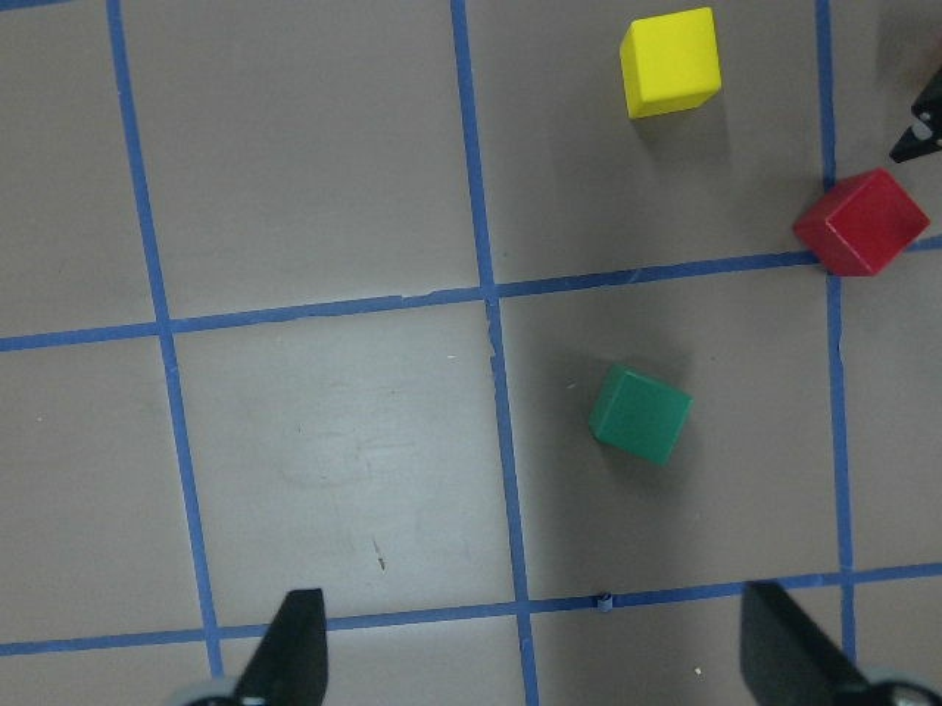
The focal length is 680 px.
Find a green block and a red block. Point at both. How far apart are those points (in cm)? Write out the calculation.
Green block: at (639, 412), depth ≈ 44.2 cm
Red block: at (864, 221), depth ≈ 42.6 cm
Offset across the image ≈ 18.3 cm
Depth offset = 44.2 − 42.6 = 1.6 cm
Distance = √(offset across the image² + depth offset²) = √(18.3² + 1.6²) = 18.4 cm
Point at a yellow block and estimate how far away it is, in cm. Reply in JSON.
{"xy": [668, 52], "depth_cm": 41.7}
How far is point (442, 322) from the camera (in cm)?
49.1
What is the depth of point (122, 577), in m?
0.522
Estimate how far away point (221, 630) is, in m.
0.525
